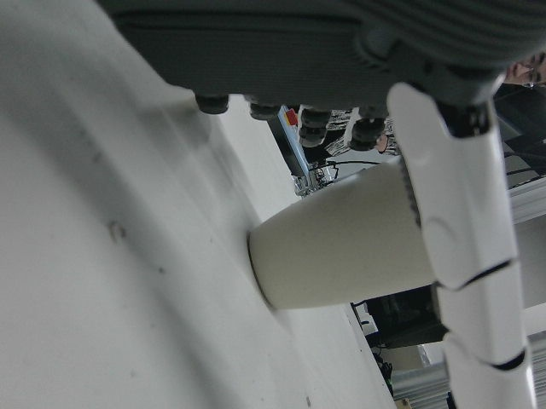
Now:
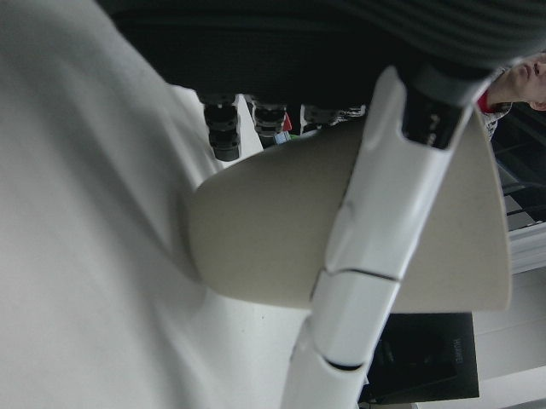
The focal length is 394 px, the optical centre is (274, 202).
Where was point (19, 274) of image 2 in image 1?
[230, 285]
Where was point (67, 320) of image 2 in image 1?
[244, 302]
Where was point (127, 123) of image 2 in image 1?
[229, 187]
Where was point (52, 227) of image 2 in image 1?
[230, 261]
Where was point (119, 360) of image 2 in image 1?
[259, 318]
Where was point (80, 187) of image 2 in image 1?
[230, 237]
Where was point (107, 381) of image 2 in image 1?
[259, 327]
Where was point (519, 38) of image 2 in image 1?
on the gripper
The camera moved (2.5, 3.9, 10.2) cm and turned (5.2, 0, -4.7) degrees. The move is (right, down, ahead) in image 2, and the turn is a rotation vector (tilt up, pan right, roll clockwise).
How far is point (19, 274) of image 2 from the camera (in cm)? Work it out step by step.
Same point in image 1: (230, 285)
Lens distortion: small
With the camera's turn undone = (230, 285) rotated by (-5.2, 0, 4.7) degrees = (221, 319)
Shift in x = 221 - 19 = 202 px
Pixels from centre = 221 - 274 = -53 px
Depth = (focal length * move right - pixels from centre * move ahead) / shift = (394 * 2.5 - (-53) * 10.2) / 202 = (985 - (-540.6)) / 202 = 1525.6 / 202 = 7.6 cm
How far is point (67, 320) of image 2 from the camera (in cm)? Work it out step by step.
Same point in image 1: (244, 302)
Lens distortion: small
With the camera's turn undone = (244, 302) rotated by (-5.2, 0, 4.7) degrees = (233, 338)
Shift in x = 233 - 67 = 166 px
Pixels from centre = 233 - 274 = -41 px
Depth = (focal length * move right - pixels from centre * move ahead) / shift = (394 * 2.5 - (-41) * 10.2) / 166 = (985 - (-418.2)) / 166 = 1403.2 / 166 = 8.5 cm
